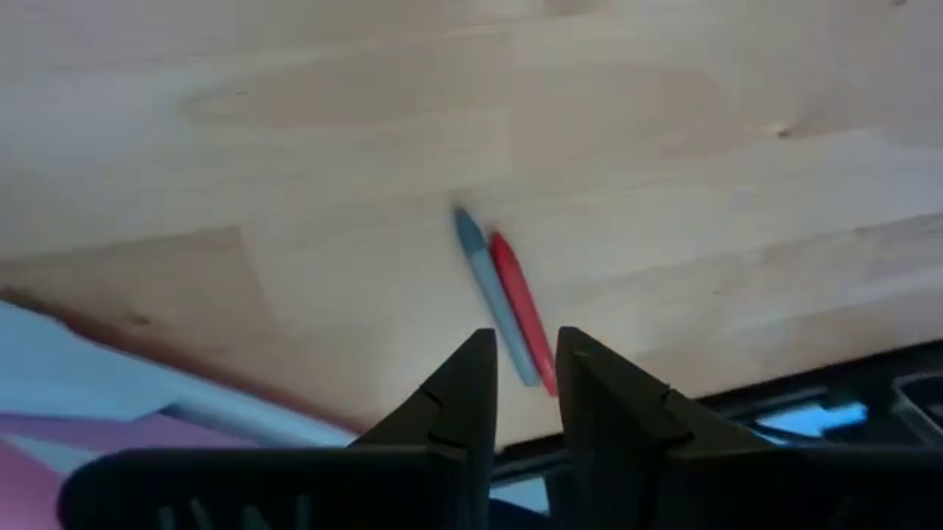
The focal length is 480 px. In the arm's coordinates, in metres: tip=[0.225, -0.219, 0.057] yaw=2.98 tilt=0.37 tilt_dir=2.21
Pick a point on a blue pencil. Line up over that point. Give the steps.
Blue pencil: at (469, 233)
Spot straight below the gripper: (454, 220)
Offset right in the image ~ 0.005 m
Offset up in the image ~ -0.005 m
Image right, in the arm's axes = (cos(yaw), sin(yaw)) = (cos(2.98), sin(2.98)) = (-0.987, 0.161)
Image up, in the arm's axes = (-sin(yaw), cos(yaw)) = (-0.161, -0.987)
Move = offset right * image right + offset up * image up = 0.005 * (-0.987, 0.161) + (-0.005) * (-0.161, -0.987) = (-0.004, 0.006) m
Goal = tip + move = (0.225, -0.219) + (-0.004, 0.006) = (0.221, -0.213) m
Length of the move = sqrt((-0.004)**2 + 0.006**2) = 0.007 m
Already lined up (within 0.02 m)? 0.007 < 0.02, so yes
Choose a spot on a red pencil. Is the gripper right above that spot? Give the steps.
Red pencil: at (503, 252)
Spot straight below the gripper: (454, 220)
Offset right in the image ~ 0.016 m
Offset up in the image ~ -0.014 m
Image right, in the arm's axes = (cos(yaw), sin(yaw)) = (cos(2.98), sin(2.98)) = (-0.987, 0.161)
Image up, in the arm's axes = (-sin(yaw), cos(yaw)) = (-0.161, -0.987)
Move = offset right * image right + offset up * image up = 0.016 * (-0.987, 0.161) + (-0.014) * (-0.161, -0.987) = (-0.014, 0.016) m
Goal = tip + move = (0.225, -0.219) + (-0.014, 0.016) = (0.211, -0.203) m
Length of the move = sqrt((-0.014)**2 + 0.016**2) = 0.021 m
Lined up (within 0.02 m)? 0.021 >= 0.02, so no
